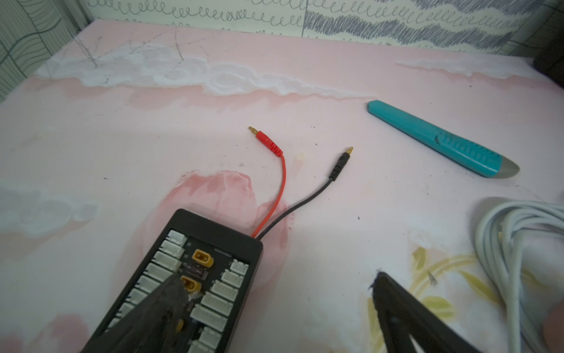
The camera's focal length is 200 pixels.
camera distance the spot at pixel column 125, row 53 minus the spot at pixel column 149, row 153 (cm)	9.0
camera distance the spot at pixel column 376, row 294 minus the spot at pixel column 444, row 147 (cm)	-11.8
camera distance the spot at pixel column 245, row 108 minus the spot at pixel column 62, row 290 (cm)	11.0
